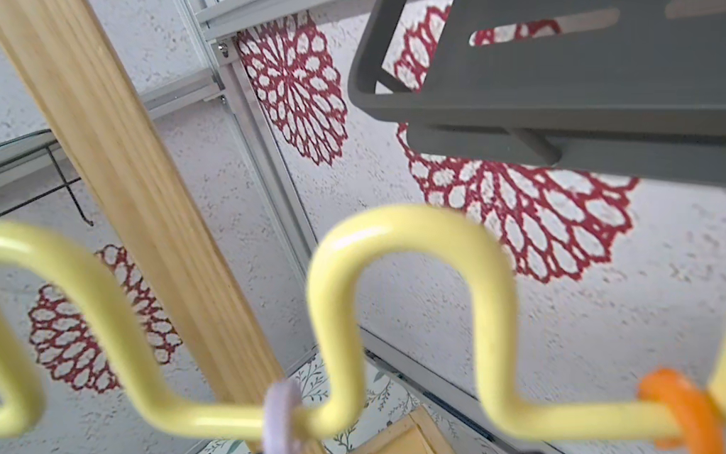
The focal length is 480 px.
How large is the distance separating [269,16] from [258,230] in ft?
1.052

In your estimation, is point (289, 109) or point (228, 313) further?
point (289, 109)

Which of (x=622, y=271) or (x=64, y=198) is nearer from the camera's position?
(x=622, y=271)

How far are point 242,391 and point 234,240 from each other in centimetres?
36.2

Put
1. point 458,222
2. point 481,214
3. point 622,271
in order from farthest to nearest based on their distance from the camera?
point 481,214 > point 622,271 > point 458,222

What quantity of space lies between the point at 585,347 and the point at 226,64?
0.493m

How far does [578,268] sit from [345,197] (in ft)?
0.970

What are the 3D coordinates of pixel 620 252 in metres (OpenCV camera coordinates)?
(0.169, 0.015, 0.298)

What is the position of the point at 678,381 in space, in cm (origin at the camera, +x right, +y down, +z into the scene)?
(4.9, 2.2, 7.0)

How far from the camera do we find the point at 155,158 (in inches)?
10.67

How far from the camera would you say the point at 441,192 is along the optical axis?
0.415 meters

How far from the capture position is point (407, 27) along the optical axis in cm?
34.7

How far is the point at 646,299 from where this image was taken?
0.984 feet

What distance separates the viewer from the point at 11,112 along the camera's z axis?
51.0 cm

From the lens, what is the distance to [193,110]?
606 mm

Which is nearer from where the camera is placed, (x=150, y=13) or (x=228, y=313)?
(x=228, y=313)

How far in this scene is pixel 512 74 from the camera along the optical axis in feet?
0.641

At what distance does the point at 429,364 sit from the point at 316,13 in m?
0.400

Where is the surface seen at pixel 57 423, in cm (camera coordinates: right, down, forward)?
(-35.1, 21.1, 58.8)

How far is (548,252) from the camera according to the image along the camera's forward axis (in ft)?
1.142

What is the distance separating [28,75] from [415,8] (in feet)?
0.762

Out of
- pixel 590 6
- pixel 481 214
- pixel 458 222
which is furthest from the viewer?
pixel 481 214

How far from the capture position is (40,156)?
0.509m
